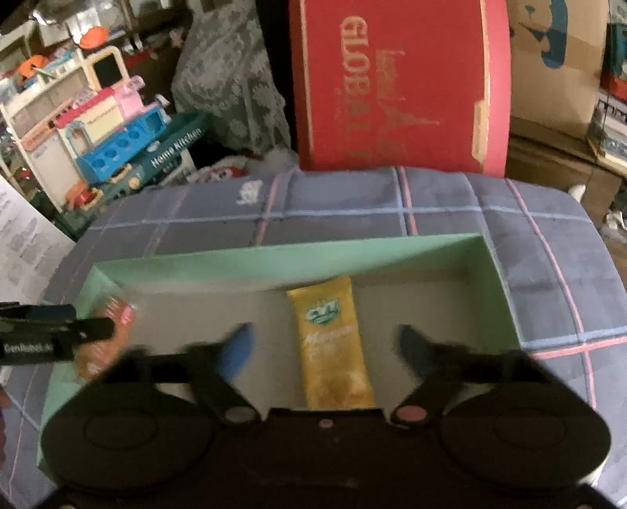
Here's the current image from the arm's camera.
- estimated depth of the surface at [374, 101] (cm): 39.6
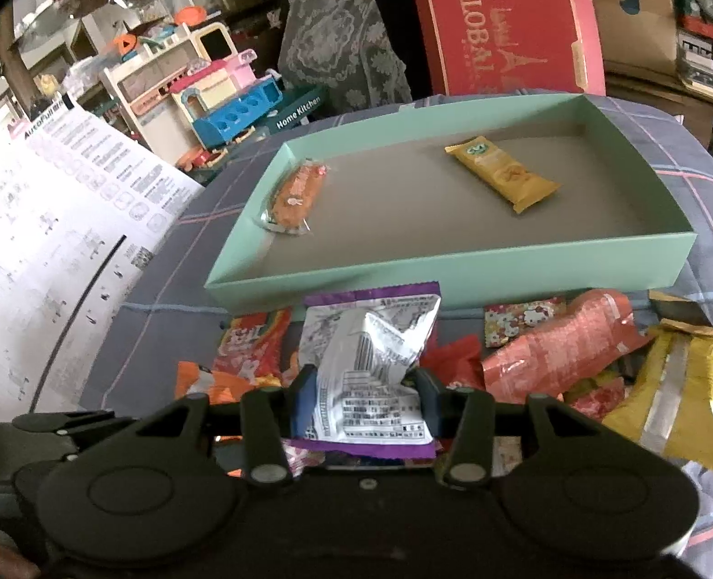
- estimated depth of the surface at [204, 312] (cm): 33.8
